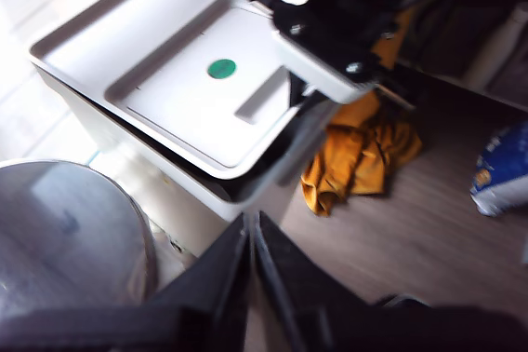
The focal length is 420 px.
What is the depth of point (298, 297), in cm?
8.1
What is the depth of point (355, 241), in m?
1.135
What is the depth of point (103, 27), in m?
0.592
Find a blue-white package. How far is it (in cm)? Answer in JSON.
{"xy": [500, 183], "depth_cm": 111.9}
